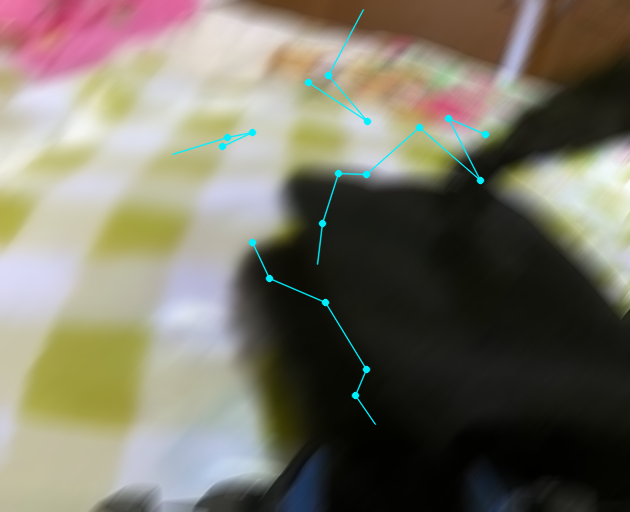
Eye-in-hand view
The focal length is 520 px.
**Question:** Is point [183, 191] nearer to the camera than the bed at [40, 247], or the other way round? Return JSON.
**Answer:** {"result": "bed at [40, 247]"}

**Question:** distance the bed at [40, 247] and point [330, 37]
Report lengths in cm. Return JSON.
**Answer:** {"result_cm": 96.6}

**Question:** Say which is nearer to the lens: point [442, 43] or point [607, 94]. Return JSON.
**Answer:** {"result": "point [607, 94]"}

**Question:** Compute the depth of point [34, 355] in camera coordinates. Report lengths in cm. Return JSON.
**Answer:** {"result_cm": 21.9}

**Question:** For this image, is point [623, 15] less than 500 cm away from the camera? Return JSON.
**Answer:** {"result": true}

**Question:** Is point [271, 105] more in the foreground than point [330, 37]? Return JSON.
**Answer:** {"result": true}

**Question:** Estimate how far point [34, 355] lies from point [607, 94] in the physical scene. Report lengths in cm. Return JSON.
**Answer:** {"result_cm": 27.6}

